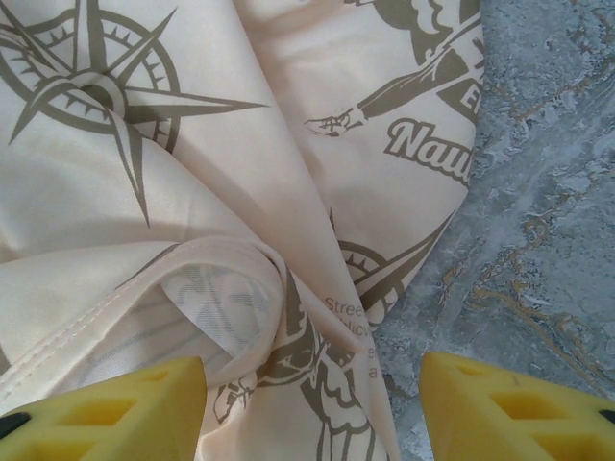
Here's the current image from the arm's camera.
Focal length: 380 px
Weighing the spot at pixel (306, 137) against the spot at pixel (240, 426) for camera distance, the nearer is the spot at pixel (240, 426).
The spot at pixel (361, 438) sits 11 centimeters from the camera.
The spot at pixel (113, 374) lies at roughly 10 centimeters from the camera.
